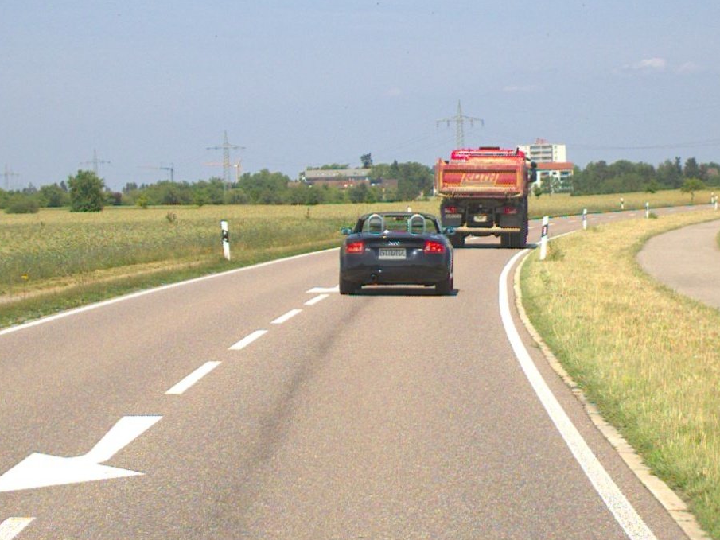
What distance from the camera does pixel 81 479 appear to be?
47.7 ft

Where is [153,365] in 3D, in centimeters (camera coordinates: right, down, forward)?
(-181, 83, 2393)

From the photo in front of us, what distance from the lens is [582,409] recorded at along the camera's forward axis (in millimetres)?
19416

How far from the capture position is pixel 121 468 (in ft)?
49.5

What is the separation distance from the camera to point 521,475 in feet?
49.0

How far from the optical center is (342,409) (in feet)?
63.0

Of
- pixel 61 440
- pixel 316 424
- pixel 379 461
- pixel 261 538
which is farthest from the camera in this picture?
pixel 316 424

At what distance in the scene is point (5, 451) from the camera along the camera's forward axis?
52.9 ft

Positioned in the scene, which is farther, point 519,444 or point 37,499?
point 519,444

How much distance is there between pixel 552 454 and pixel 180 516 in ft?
13.0

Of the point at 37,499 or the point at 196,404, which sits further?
the point at 196,404

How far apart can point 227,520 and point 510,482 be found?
2.23 meters

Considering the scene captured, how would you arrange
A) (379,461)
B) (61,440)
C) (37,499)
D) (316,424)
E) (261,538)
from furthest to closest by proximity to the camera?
(316,424), (61,440), (379,461), (37,499), (261,538)

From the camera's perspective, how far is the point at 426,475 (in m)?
14.8

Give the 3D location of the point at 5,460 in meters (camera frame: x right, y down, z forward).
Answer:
(-2.02, 1.07, 15.53)

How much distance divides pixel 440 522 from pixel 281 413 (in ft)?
20.0

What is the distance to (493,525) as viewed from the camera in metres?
12.6

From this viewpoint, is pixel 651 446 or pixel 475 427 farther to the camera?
pixel 475 427

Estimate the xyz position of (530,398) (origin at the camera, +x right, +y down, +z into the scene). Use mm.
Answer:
(1285, 960, 20539)

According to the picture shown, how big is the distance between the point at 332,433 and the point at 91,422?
1.70 metres

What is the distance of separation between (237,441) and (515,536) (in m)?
4.82

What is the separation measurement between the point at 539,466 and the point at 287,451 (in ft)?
5.43

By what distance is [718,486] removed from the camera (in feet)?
45.4
